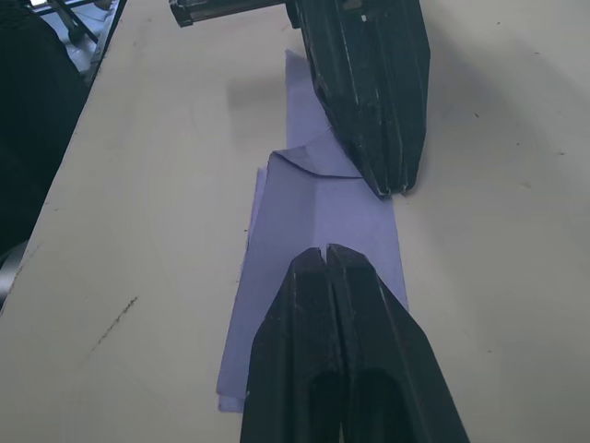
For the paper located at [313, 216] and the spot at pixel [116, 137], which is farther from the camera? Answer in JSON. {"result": "spot at pixel [116, 137]"}
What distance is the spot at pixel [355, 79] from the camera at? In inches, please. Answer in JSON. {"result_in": 3.9}
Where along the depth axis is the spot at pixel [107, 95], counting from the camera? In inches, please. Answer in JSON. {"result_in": 6.5}
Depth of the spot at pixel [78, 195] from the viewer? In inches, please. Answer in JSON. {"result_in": 5.1}
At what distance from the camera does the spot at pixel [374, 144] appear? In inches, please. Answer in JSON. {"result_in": 4.1}
